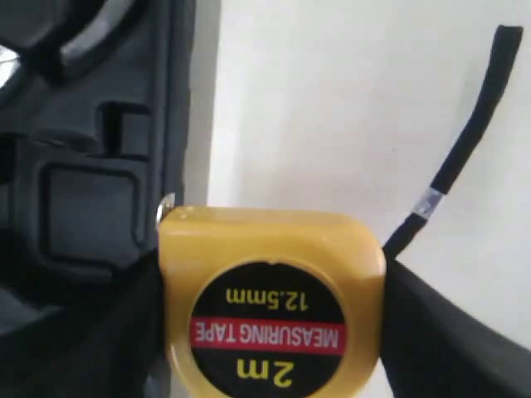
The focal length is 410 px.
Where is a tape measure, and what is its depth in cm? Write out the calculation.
Location: (274, 292)
Opposite edges: (165, 302), (382, 302)
Size in the image = 382 - 165 = 217 px
Actual size: about 5.4 cm
Depth = focal length * actual size / size in the image = 410 * 5.4 / 217 = 10.2 cm
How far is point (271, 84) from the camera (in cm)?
16.2
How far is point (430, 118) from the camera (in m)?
0.163
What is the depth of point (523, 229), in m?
0.170
